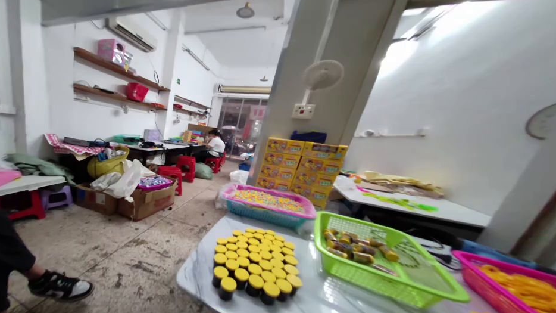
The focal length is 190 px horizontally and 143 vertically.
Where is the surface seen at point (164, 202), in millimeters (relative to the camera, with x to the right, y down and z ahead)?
(-1086, 629, 1612)

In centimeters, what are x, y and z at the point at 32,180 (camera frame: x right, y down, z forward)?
(-170.1, 23.3, 78.5)

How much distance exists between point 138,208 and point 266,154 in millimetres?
1264

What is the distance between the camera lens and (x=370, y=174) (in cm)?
243.2

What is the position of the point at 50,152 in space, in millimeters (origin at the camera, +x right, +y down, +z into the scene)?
(-2118, -57, 1128)

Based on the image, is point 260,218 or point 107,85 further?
point 107,85

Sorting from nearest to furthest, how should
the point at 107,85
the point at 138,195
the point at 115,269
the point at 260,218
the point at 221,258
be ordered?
1. the point at 221,258
2. the point at 260,218
3. the point at 115,269
4. the point at 138,195
5. the point at 107,85

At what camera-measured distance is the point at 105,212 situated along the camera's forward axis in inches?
53.48

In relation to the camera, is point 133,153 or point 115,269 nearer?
point 115,269

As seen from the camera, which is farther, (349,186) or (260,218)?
(349,186)

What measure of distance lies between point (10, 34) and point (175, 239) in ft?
7.699

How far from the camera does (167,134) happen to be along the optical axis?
3.096 metres

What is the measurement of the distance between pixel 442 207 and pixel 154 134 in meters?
3.438

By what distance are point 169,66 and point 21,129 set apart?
7.486ft

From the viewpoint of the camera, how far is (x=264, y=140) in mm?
1046

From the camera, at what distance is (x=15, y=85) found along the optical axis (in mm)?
785

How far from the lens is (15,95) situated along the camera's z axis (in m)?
0.806

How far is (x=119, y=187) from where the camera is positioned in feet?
3.802

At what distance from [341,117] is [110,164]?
1.899m

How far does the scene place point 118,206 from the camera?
1.386 metres

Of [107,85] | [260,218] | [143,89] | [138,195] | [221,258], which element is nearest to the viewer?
[221,258]

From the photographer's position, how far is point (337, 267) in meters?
0.579

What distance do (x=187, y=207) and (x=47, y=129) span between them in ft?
5.807
